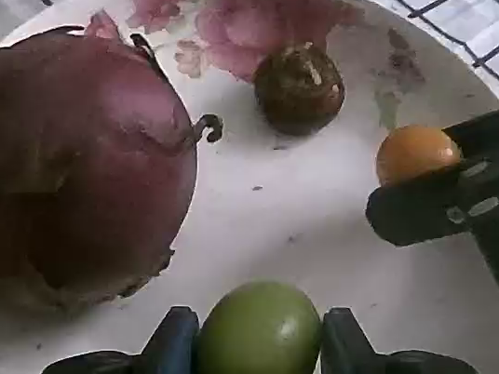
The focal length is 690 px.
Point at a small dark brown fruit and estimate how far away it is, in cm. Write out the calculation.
Pixel: (299, 89)
Edges: (275, 50), (322, 129)
Size in pixels = sqrt((322 - 275)^2 + (129 - 50)^2) = 92 px
Actual size ≈ 3.3 cm
Distance = focal length * actual size / size in pixels = 690 * 3.3 / 92 = 24.8 cm
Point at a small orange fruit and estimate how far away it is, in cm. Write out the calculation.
Pixel: (414, 153)
Edges: (375, 161), (452, 139)
Size in pixels = sqrt((452 - 375)^2 + (161 - 139)^2) = 80 px
Actual size ≈ 2.4 cm
Distance = focal length * actual size / size in pixels = 690 * 2.4 / 80 = 20.7 cm
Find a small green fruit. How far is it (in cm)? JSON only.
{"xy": [258, 362], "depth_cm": 13.4}
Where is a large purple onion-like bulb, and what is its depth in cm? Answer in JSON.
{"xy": [61, 170], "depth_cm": 14.9}
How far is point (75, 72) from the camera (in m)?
0.160
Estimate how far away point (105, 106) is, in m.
0.157
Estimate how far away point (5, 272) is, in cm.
15.5
